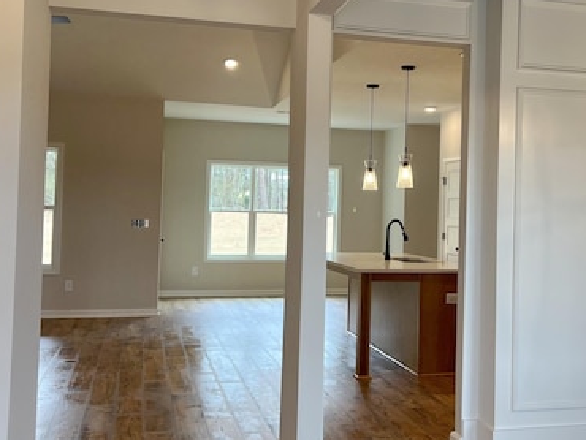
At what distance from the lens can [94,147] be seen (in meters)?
7.76

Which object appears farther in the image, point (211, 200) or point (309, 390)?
point (211, 200)

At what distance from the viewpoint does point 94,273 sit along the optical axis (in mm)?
7799

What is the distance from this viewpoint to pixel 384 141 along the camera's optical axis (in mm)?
10420

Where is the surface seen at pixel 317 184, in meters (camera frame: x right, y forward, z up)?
(0.12, 3.22, 0.17)

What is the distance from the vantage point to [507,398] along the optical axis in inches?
134

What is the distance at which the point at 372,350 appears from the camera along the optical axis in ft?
20.5

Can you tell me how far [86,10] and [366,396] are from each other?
3012mm

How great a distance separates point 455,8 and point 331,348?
3.57 meters

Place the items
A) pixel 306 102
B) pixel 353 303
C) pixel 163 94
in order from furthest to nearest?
pixel 163 94 > pixel 353 303 > pixel 306 102

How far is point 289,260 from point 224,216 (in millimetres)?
6694

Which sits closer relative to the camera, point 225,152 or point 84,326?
point 84,326

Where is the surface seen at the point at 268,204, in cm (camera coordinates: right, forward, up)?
(-36, 1026, 23)

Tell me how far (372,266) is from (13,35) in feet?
11.5

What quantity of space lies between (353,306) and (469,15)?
11.7 ft

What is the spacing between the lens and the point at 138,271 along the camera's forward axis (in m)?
7.91

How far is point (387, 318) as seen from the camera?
5.96 metres

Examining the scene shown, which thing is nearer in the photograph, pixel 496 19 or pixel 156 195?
pixel 496 19

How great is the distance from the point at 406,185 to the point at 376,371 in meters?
2.00

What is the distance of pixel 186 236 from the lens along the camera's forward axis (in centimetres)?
991

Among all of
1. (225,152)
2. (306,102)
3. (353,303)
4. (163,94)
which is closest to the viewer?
(306,102)

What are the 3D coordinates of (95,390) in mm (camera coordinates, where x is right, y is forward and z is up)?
(-1323, 4809, -1149)

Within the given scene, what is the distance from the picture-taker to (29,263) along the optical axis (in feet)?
9.59
